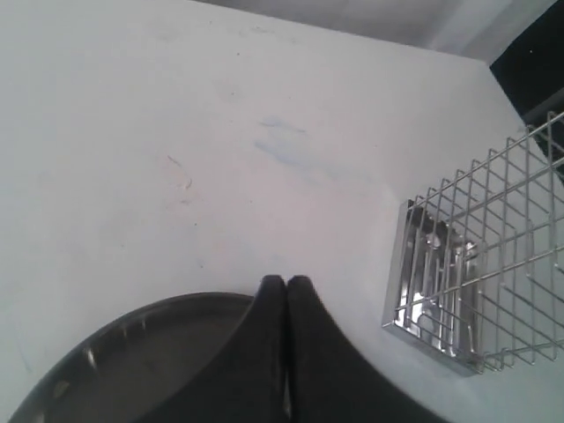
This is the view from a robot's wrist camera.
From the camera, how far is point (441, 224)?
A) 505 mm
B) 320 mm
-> A
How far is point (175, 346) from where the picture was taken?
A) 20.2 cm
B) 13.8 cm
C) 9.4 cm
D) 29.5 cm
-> D
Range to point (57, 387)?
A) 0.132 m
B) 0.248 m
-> B
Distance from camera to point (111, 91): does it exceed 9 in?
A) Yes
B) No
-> A
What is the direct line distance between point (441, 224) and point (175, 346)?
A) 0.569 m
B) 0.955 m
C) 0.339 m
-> C
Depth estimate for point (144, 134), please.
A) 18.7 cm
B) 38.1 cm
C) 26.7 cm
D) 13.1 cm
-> B
